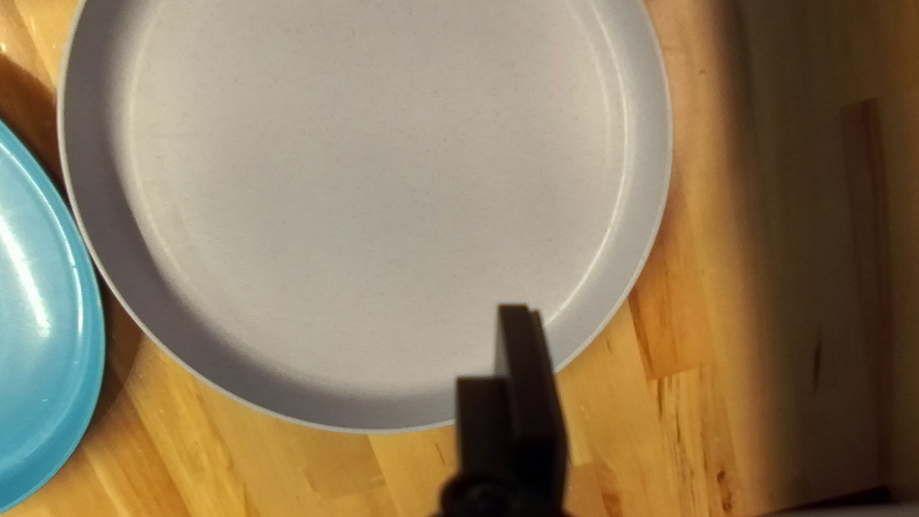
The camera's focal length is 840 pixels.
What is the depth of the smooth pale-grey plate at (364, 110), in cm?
35.1
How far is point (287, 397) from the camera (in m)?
0.398
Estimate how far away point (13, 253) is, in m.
0.381
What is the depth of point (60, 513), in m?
0.443
